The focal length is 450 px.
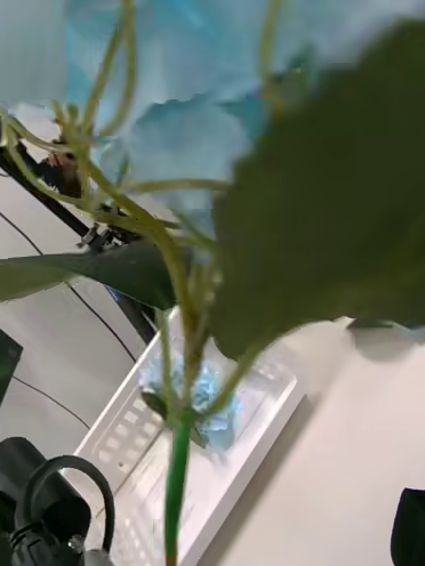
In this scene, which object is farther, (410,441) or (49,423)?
(49,423)

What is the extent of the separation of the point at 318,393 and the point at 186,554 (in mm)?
244

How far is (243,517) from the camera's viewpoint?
1.752ft

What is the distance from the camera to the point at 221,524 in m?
0.527

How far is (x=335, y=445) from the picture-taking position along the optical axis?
19.88 inches

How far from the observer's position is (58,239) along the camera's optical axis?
193.9cm

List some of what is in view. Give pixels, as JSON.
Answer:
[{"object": "blue flower", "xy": [179, 66]}]

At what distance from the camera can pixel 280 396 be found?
552 millimetres

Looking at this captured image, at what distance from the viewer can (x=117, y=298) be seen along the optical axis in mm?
1127

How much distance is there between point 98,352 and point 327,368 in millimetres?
1764

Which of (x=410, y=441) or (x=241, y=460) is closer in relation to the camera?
(x=410, y=441)

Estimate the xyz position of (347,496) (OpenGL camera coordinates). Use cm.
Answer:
(13.6, -21.6, -45.7)

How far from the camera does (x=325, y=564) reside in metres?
0.432

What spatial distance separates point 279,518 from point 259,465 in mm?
64

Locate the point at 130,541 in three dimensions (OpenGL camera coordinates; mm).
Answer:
(-117, -372, -634)

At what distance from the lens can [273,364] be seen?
22.75 inches

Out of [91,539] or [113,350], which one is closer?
[91,539]

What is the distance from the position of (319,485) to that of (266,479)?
7.7 cm
